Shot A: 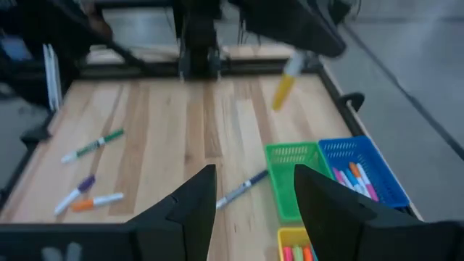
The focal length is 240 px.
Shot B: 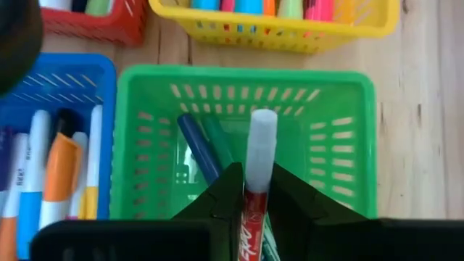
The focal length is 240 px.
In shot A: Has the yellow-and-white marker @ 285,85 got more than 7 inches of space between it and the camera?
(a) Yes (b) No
a
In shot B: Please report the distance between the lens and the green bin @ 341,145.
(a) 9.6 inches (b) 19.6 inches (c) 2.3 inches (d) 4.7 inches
d
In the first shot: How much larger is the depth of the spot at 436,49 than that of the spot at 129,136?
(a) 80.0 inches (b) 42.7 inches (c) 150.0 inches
a
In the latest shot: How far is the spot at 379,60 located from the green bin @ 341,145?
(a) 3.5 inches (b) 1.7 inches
a
